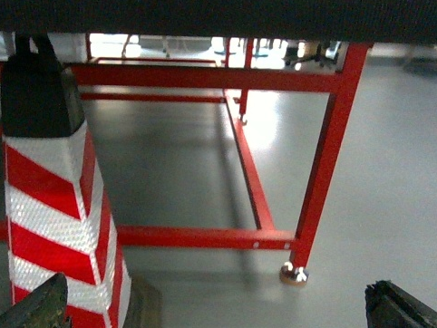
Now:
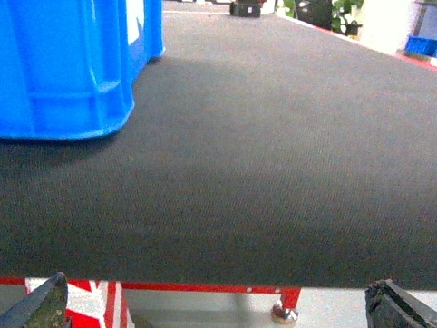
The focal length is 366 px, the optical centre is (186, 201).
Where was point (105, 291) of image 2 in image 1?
[97, 225]
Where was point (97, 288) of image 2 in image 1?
[87, 217]
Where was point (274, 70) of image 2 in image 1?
out of view
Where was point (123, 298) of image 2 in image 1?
[118, 245]
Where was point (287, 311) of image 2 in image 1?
[297, 271]
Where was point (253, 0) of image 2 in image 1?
out of view
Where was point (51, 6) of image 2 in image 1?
out of view
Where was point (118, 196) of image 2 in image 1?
out of view
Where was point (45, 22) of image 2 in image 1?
out of view
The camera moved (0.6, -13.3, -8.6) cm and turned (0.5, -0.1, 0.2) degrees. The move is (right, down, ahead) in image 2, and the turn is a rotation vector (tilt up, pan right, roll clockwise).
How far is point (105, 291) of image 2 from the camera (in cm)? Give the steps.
Match in image 1: (97, 225)
Lens distortion: small
Corrected for the turn = (97, 225) rotated by (-0.5, 0.1, -0.2) degrees = (98, 229)
Parallax in y = 229 - 291 = -62 px
Pixels from centre = 229 - 201 = 28 px
Depth = (focal length * move down - pixels from centre * move ahead) / parallax = (366 * (-13.3) - 28 * (-8.6)) / (-62) = (-4867.8 - (-240.8)) / (-62) = -4627 / (-62) = 74.6 cm
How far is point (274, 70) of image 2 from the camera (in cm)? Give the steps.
Match in image 1: out of view, so can't triangulate
Depth: about 48.6 cm
